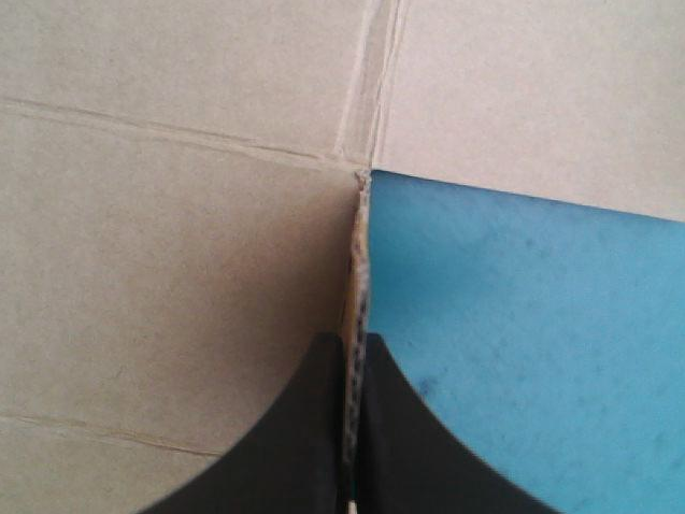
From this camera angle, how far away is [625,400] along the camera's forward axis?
187 millimetres

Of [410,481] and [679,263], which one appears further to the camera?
[679,263]

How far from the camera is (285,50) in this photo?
0.531ft

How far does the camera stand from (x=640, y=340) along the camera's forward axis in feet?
0.600

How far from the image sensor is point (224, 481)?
0.220 ft

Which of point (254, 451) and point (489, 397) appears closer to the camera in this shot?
point (254, 451)

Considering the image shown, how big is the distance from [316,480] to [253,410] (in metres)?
0.121

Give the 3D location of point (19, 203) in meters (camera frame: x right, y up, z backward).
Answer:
(-0.102, 0.017, -0.168)

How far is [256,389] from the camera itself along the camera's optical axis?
18.1 centimetres

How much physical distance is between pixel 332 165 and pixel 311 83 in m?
0.026

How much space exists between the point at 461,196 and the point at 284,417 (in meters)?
0.109

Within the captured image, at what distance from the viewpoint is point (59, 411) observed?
0.181 meters

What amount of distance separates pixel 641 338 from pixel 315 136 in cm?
12.9

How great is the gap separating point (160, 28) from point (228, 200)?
0.182ft

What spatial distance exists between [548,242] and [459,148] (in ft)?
0.141

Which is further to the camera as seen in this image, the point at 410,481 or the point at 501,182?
the point at 501,182

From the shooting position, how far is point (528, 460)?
0.190 m

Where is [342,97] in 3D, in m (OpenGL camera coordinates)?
(0.000, 0.050, -0.165)

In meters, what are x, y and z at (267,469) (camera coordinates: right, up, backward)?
(-0.010, -0.027, -0.070)

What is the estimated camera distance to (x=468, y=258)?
0.576ft

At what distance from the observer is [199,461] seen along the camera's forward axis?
0.609ft
